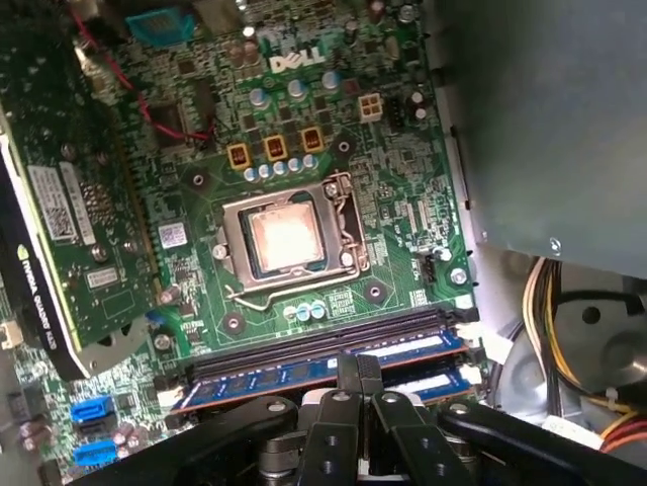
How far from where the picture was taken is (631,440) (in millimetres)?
176

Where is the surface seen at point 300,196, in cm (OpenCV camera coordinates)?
(-1.2, -2.5, 19.7)

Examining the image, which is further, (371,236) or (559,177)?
(371,236)

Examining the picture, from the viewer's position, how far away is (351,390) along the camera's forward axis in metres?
0.14

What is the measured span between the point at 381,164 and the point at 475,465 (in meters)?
0.14

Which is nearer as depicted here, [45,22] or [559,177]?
[559,177]

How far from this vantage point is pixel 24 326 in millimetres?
201

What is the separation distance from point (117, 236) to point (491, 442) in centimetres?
16.0

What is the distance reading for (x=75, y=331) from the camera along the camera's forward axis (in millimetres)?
135

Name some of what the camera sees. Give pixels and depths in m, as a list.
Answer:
- graphics card (62,233): 0.139 m
- processor socket (284,235): 0.198 m
- blue strip (254,383): 0.186 m

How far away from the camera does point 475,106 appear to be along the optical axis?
0.18 m

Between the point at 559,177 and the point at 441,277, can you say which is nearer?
the point at 559,177

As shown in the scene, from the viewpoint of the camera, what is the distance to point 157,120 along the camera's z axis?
19.6 centimetres

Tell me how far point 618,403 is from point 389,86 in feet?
0.62

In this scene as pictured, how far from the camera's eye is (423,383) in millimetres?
189

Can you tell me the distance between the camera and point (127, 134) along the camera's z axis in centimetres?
19.9

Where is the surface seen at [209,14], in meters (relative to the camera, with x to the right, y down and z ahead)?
(-0.055, -0.112, 0.191)

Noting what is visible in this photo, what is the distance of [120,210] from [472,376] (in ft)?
0.59
